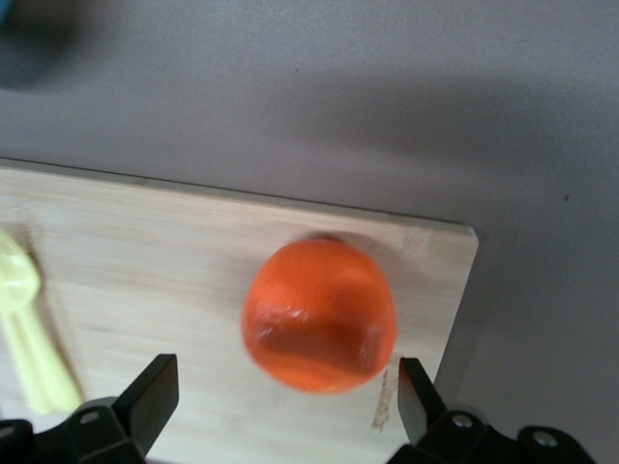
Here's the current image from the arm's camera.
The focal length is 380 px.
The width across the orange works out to 0.07 m.
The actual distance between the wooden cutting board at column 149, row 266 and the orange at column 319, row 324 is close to 0.12 m.
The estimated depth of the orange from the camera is 0.16 m.
